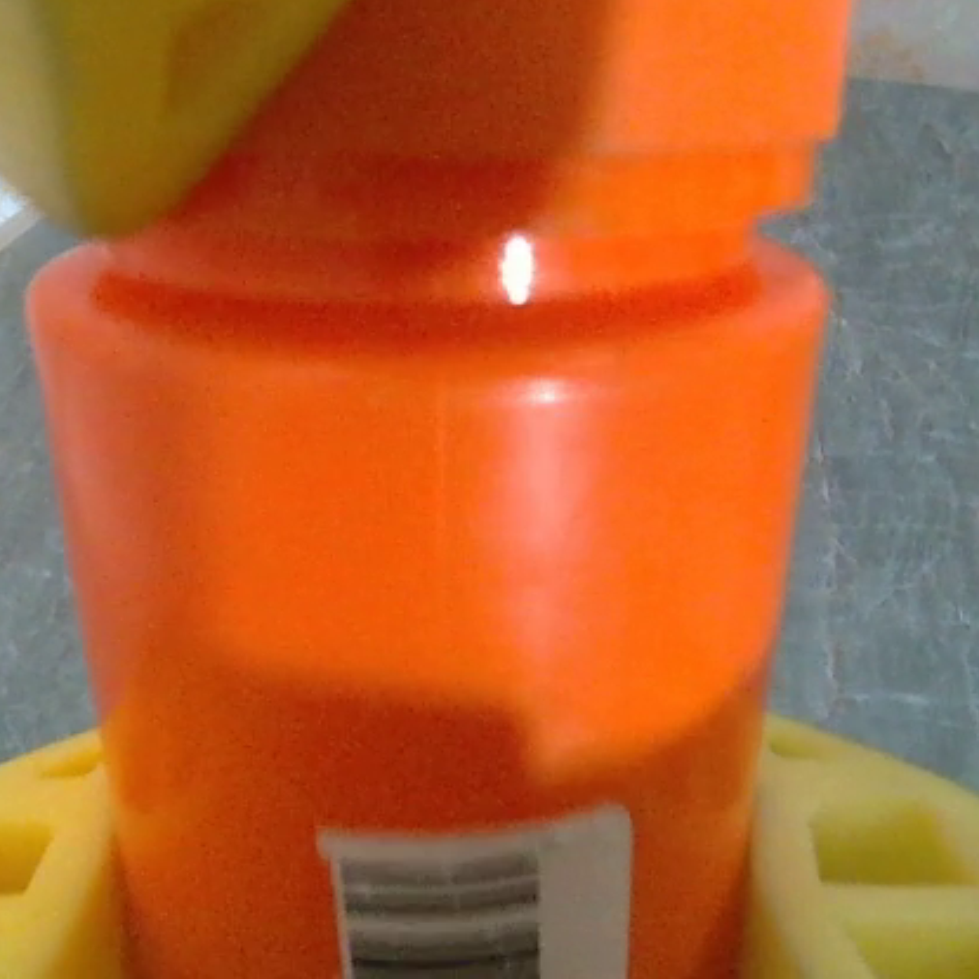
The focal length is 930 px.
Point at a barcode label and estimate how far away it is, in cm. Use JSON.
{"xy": [517, 902], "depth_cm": 5.6}
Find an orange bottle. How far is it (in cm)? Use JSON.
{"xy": [428, 423], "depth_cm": 4.6}
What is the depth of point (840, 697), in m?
0.271
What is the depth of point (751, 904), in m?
0.064
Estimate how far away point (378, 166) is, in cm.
4.5
